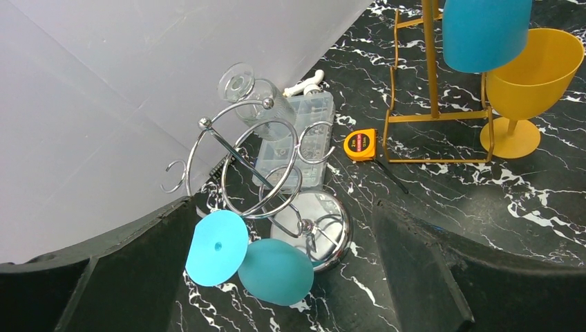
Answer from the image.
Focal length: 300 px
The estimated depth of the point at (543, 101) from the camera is 0.332 metres.
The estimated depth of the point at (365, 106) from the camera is 0.596 metres.
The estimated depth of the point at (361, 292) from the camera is 0.445 metres.
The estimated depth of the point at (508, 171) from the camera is 0.433 metres.
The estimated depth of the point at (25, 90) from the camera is 0.419 metres.
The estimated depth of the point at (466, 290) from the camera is 0.072 metres.
